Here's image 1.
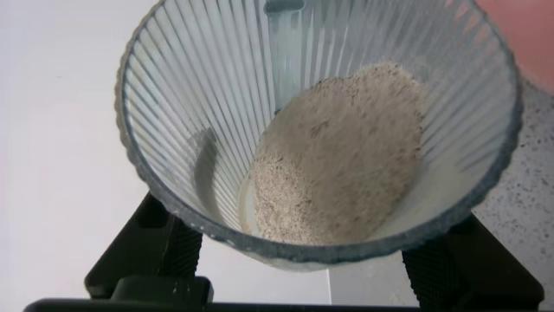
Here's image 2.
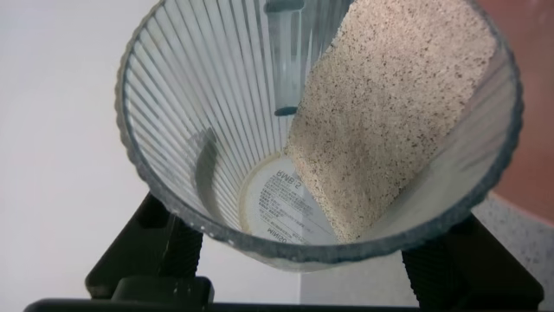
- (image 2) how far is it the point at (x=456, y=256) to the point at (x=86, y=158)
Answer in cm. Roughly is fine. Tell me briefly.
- Approximately 54 cm.
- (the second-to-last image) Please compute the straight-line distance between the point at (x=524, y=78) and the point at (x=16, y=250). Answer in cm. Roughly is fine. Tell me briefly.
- 63 cm or so.
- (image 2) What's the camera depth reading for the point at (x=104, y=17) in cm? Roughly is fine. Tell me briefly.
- Roughly 40 cm.
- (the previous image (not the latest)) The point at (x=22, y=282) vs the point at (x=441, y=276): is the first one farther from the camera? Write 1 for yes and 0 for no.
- 1
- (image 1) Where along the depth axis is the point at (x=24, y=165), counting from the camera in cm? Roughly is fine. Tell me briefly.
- Close to 39 cm.
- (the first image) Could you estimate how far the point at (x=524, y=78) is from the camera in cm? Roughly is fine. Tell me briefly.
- Looks like 17 cm.
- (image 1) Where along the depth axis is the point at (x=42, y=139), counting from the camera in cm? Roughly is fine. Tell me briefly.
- Roughly 39 cm from the viewpoint.
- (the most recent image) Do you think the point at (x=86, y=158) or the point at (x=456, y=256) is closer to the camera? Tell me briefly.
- Looks like the point at (x=456, y=256).
